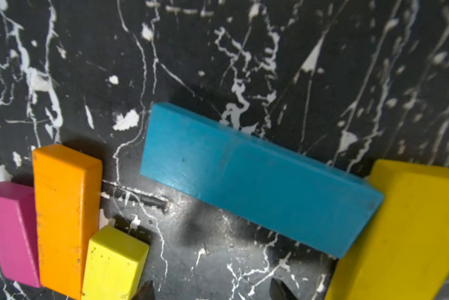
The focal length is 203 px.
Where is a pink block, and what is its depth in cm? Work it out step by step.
Pixel: (11, 234)
Edge pixels: (4, 181), (12, 280)
Apparent size = √((12 - 4)² + (280 - 181)²) = 99 px
Real size ≈ 6.2 cm
Distance = focal length × real size / apparent size = 203 × 6.2 / 99 = 12.7 cm
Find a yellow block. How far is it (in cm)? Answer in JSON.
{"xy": [403, 251], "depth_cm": 7.4}
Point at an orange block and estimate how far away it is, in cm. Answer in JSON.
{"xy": [65, 217], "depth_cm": 10.6}
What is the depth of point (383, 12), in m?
0.066
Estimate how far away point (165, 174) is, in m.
0.084
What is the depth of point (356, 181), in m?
0.073
